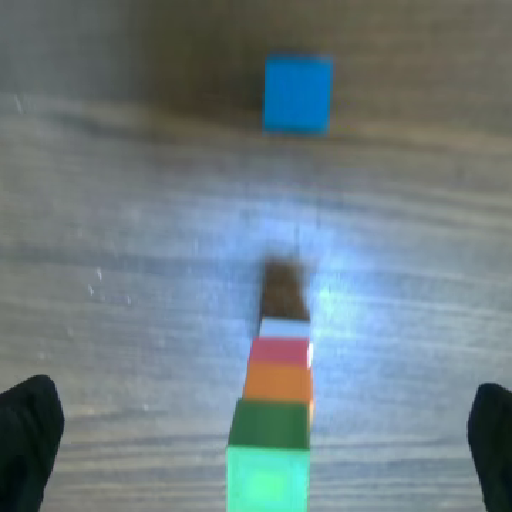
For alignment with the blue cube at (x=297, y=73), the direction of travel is right.
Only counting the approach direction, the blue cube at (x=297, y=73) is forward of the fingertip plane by 12.4 cm.
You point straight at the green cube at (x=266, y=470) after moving 0.1 cm to the right and 5.2 cm down.
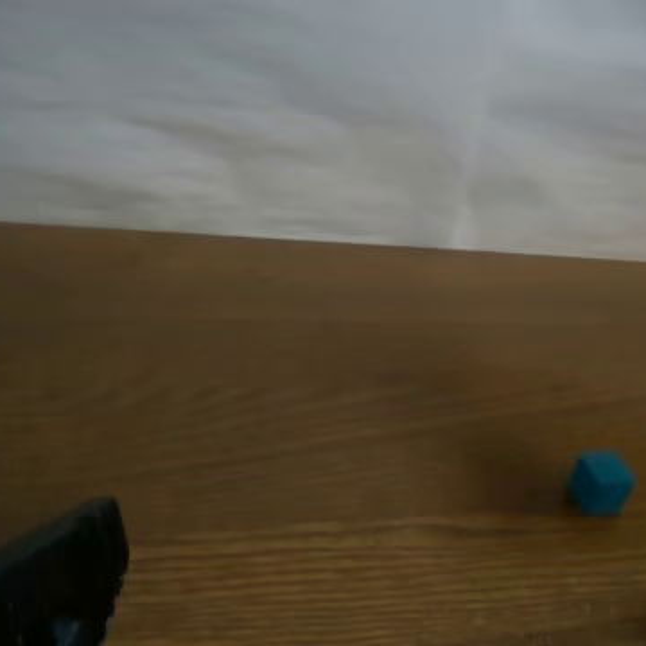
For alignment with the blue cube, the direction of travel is right.
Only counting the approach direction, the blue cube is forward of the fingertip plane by 20.0 cm.
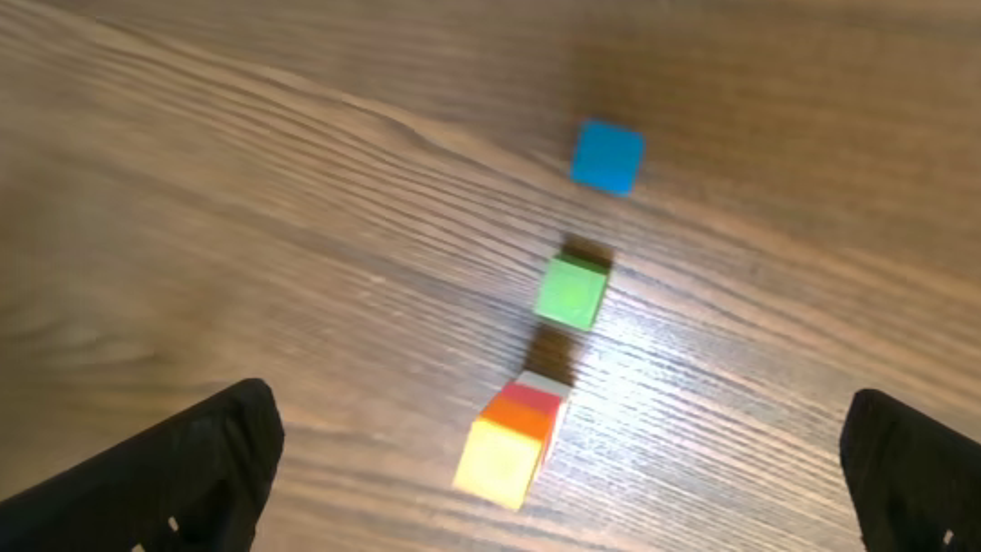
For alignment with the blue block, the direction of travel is right.
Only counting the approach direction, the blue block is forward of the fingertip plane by 16.7 cm.
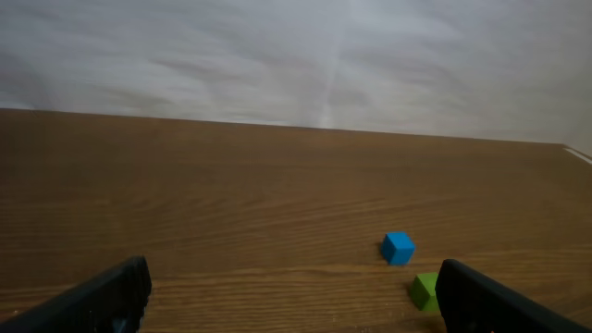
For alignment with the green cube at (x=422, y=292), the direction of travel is right.
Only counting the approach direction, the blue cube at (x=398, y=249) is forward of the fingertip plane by 20.0 cm.
